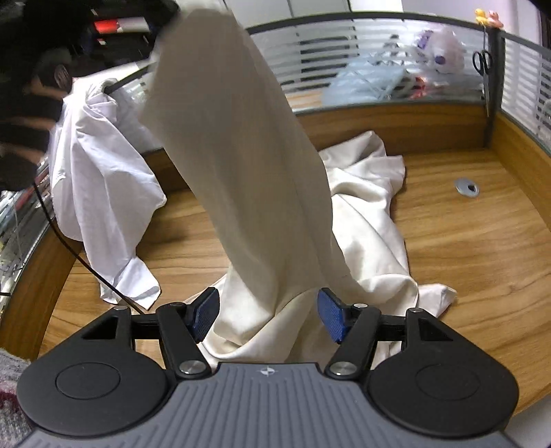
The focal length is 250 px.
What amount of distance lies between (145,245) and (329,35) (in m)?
0.633

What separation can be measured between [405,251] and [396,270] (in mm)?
53

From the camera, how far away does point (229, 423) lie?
39 mm

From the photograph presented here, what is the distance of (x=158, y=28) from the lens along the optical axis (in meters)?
0.104

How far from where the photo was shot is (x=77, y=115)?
1.386 feet

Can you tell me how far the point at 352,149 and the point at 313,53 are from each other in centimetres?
23.1

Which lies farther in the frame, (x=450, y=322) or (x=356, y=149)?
(x=356, y=149)

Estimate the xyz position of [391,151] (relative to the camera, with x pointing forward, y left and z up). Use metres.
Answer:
(0.555, -0.303, 0.191)

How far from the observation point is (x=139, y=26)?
0.103 metres

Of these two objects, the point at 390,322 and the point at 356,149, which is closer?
the point at 390,322

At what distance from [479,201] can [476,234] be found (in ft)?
0.315

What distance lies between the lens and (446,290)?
0.954 ft

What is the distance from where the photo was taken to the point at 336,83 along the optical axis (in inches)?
18.95

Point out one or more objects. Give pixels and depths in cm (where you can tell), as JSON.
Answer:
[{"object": "partition", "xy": [379, 52], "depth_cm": 41.0}, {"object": "cable grommet", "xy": [467, 188]}, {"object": "white shirt", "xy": [100, 179], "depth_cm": 45.9}, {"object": "cream garment", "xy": [362, 221], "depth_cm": 39.2}]

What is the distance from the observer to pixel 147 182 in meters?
0.485

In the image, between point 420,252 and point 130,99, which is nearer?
point 420,252

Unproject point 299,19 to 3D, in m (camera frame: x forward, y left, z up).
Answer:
(0.376, -0.064, 0.413)

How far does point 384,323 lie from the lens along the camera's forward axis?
0.269ft
